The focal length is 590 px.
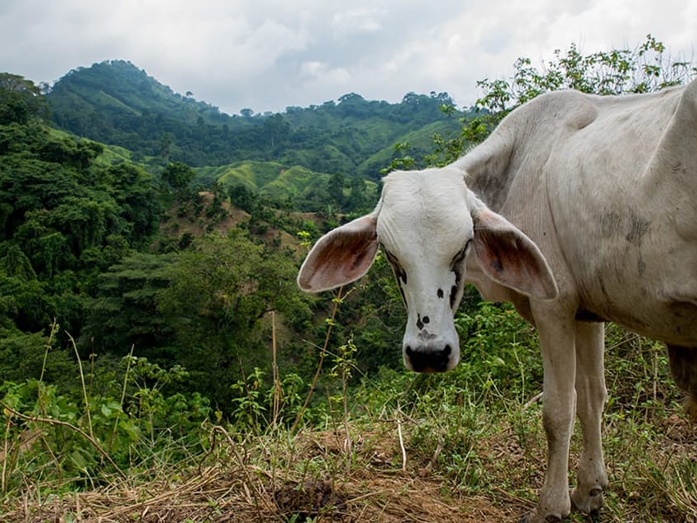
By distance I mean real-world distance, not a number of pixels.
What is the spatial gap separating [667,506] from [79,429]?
301cm

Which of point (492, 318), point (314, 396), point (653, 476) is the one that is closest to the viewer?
point (653, 476)

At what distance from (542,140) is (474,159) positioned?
341 mm

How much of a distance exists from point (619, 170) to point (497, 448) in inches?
84.4

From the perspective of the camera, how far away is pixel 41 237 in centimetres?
4179

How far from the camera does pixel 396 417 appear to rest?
4071mm

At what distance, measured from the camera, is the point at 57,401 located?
4518 millimetres

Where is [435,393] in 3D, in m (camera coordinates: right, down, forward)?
(0.72, 1.10, 4.96)

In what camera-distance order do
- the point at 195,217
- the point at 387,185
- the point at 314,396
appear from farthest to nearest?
1. the point at 195,217
2. the point at 314,396
3. the point at 387,185

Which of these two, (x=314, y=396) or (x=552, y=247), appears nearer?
(x=552, y=247)

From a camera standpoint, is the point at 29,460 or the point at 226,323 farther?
the point at 226,323

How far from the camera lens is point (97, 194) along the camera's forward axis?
49094 mm

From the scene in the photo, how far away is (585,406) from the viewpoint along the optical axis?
3.12 meters

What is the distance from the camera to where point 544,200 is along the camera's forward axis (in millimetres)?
2866

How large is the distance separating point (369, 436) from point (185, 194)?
2228 inches

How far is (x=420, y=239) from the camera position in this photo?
7.40 ft

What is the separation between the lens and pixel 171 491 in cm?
293

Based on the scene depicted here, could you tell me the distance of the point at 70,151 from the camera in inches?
2122

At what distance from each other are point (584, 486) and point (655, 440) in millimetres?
1155

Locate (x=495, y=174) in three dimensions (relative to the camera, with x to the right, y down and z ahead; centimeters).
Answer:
(78, -47, 322)

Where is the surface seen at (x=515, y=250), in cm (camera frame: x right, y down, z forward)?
(67, -5, 245)

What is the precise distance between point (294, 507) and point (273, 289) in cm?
2887
